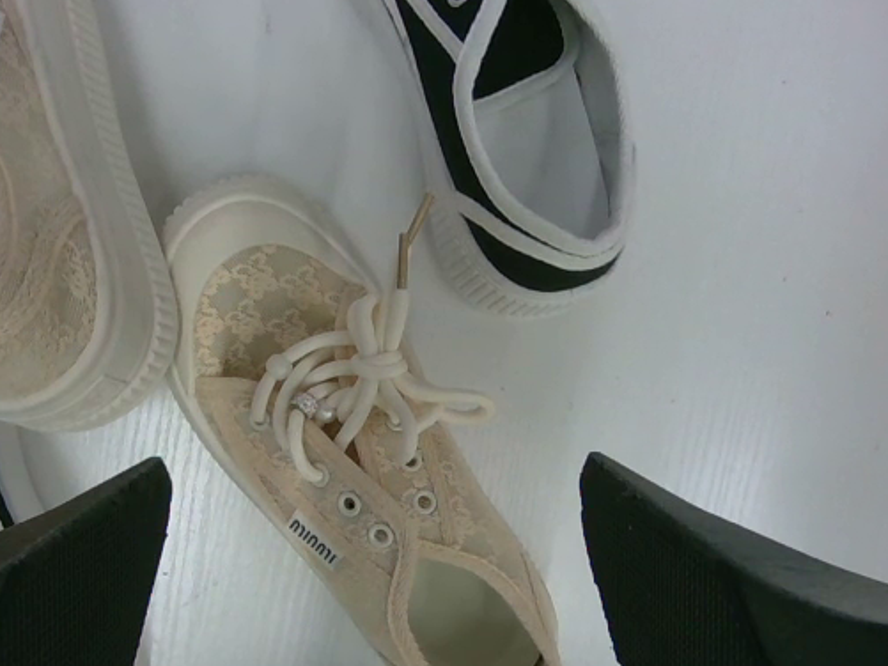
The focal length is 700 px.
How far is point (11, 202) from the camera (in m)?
0.194
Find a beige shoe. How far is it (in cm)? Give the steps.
Location: (293, 355)
Edges: (284, 534), (467, 393)
Span in pixels = √((467 − 284)² + (534 − 393)²) = 231 px
Physical span ≈ 8.7 cm
Depth = focal length × physical span / span in pixels = 700 × 8.7 / 231 = 26.4 cm
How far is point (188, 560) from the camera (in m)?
0.313
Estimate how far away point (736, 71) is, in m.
0.326
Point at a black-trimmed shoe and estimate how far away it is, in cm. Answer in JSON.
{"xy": [521, 116], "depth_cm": 29.2}
